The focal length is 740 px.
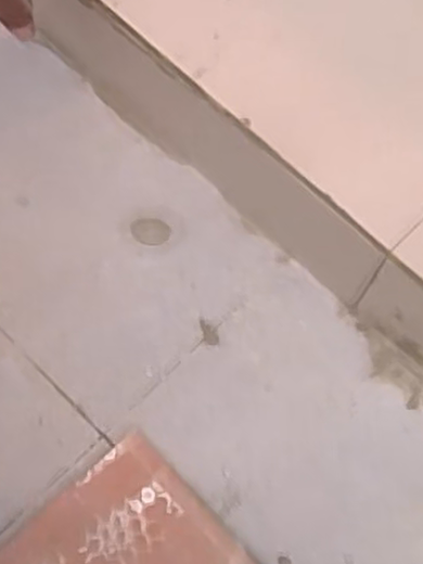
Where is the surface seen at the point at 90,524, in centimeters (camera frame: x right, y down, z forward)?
(-7.8, 15.6, 46.7)

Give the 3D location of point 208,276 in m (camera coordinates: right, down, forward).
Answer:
(-0.002, -0.004, 0.545)

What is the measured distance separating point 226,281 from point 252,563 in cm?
19.7

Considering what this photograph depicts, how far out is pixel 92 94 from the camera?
597 mm

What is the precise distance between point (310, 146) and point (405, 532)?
0.834 ft

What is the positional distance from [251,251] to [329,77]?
132 millimetres

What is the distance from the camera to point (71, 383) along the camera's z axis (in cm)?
51.1

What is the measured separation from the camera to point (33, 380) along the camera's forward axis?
0.512 metres

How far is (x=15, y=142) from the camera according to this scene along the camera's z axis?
0.580 m

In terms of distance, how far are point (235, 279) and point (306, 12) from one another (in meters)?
0.183

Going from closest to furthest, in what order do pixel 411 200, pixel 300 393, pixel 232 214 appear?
pixel 411 200 < pixel 300 393 < pixel 232 214

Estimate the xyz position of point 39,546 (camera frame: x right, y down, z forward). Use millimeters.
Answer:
(-110, 169, 461)

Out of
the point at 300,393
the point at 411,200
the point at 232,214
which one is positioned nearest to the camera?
the point at 411,200

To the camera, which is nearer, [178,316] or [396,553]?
[396,553]

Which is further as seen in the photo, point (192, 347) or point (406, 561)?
point (192, 347)

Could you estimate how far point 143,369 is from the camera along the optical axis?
1.695 feet

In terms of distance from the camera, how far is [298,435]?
499 millimetres

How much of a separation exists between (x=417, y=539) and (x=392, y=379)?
0.107 m

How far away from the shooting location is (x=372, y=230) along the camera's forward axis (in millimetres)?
454

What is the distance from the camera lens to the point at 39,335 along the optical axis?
52.5cm

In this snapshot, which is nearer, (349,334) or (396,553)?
(396,553)

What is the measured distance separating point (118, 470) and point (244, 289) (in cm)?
15.8

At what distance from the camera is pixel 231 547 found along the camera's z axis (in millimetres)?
461
